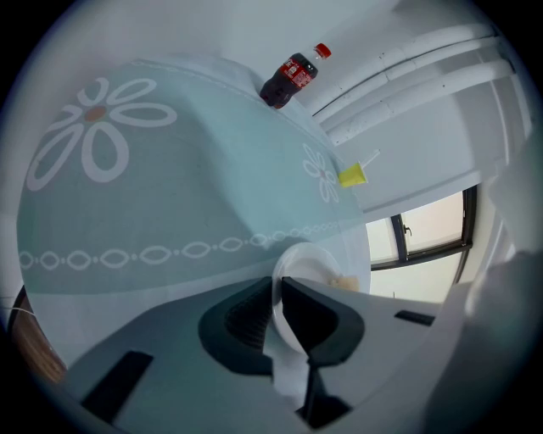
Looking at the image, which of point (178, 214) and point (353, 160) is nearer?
point (178, 214)

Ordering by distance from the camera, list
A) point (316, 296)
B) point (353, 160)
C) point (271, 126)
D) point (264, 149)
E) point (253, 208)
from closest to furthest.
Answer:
point (316, 296) → point (253, 208) → point (264, 149) → point (271, 126) → point (353, 160)

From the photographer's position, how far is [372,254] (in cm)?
131.8

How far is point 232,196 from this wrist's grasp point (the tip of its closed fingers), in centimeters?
8.5

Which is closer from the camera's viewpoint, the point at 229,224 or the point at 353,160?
the point at 229,224

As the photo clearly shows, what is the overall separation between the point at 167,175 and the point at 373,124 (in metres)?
0.695

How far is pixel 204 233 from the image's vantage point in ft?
0.286

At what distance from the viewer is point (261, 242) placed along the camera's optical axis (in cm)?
11.9

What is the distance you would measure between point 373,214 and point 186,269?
1062mm

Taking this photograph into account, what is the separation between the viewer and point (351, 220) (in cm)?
33.9

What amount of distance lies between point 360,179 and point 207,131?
38.7 centimetres

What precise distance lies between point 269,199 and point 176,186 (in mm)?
90

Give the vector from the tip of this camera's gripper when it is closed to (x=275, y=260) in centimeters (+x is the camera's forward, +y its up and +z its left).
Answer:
(1.5, 0.9, 0.5)

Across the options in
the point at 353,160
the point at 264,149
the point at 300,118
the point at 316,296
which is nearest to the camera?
the point at 316,296

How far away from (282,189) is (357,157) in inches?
29.45

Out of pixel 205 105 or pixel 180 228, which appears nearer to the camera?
pixel 180 228

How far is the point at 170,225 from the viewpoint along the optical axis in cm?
7.3

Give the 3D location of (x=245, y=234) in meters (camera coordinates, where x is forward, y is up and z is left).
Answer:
(0.110, -0.015, 0.024)

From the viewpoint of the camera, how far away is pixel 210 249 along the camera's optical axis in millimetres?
87

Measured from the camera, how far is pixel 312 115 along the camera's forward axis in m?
0.492

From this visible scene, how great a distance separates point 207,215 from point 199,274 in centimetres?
4.3

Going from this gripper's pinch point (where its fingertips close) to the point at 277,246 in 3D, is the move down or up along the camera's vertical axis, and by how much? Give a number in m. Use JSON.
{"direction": "up", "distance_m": 0.023}

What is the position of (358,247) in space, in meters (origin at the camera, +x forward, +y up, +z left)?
(0.327, -0.090, -0.249)

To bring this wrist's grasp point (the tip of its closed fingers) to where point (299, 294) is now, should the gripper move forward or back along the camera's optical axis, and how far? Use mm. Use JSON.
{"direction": "back", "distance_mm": 30}

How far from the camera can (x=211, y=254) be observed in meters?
0.086

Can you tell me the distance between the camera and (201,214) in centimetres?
8.9

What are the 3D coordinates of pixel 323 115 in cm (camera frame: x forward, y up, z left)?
(47.0, 46.2, -23.1)
